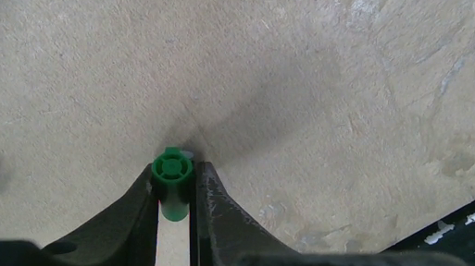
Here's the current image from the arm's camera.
Measured from the fingertips, the green marker at (172,165) is 0.6 inches away.
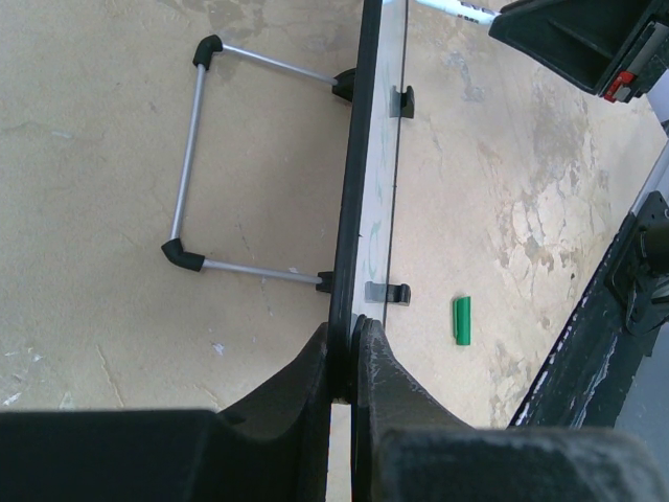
Measured from the fingertips, the green marker at (462,303) is 9.9 inches away.
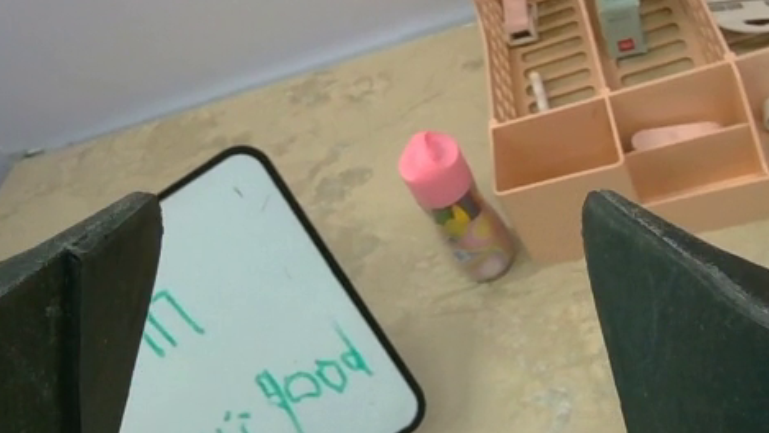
Measured from the fingertips, the whiteboard at (276,392) is 13.1 inches away.
